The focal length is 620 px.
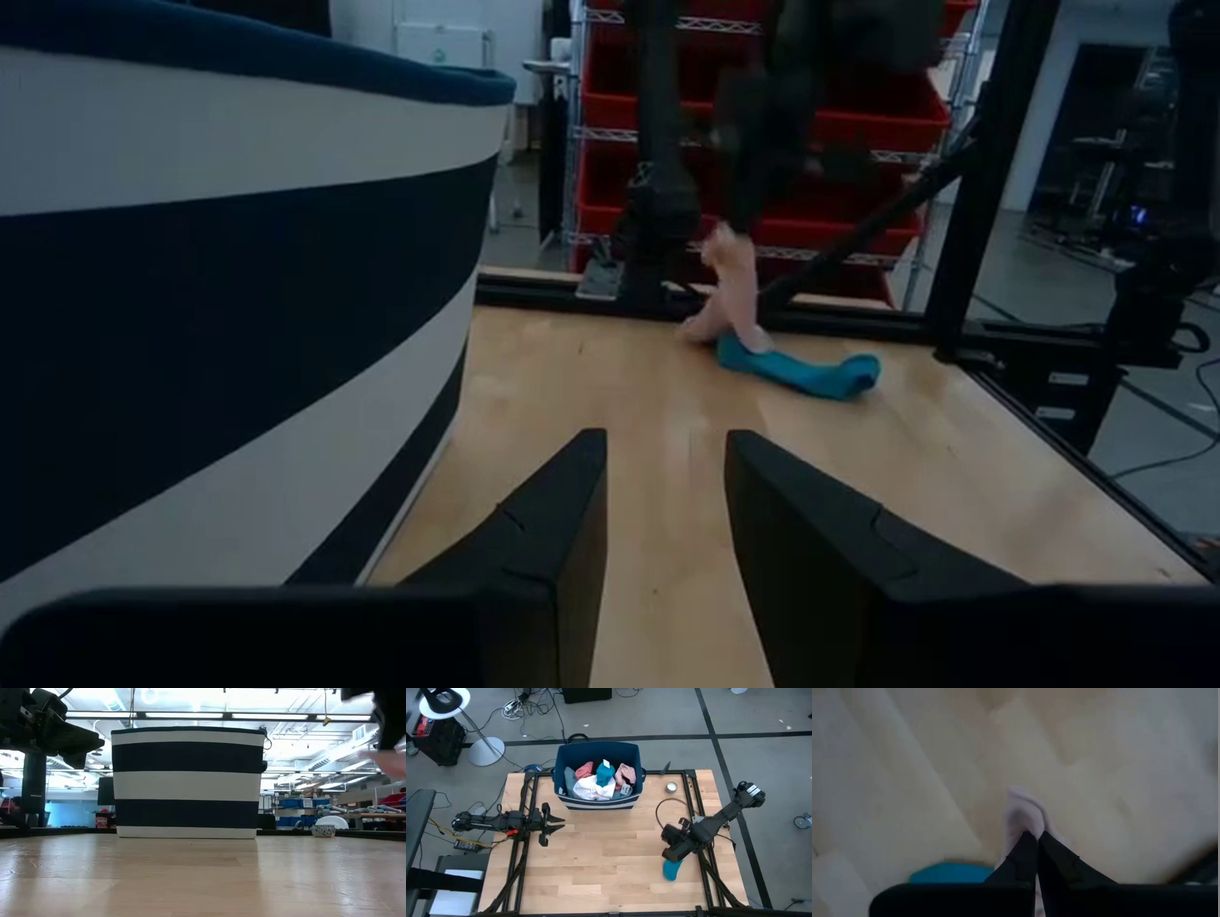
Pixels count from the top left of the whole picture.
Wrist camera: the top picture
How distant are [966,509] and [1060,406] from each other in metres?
0.449

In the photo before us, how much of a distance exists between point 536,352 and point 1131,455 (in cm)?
272.9

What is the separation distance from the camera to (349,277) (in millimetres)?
187

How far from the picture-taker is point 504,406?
0.524m

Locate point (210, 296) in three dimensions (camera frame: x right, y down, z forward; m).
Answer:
(-0.087, -0.010, 0.135)

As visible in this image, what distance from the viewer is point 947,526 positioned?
41.0cm

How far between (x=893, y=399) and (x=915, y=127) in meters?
1.846

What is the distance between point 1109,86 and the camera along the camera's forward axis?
460.7cm

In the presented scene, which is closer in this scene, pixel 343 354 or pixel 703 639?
pixel 343 354

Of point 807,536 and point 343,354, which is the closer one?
point 807,536

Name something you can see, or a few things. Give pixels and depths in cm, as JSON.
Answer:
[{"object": "pale pink sock", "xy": [728, 296], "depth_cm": 60.1}, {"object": "teal sock", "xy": [803, 367], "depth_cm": 60.5}]

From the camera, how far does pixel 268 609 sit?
35 millimetres

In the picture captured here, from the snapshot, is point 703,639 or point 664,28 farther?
point 664,28

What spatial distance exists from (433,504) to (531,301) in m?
0.411

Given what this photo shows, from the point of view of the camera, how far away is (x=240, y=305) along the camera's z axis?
0.145 meters

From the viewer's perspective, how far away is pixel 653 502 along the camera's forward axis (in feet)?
1.352

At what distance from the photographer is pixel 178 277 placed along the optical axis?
12.5 centimetres

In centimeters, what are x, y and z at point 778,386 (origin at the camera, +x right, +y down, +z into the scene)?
(16.2, 4.1, 60.3)
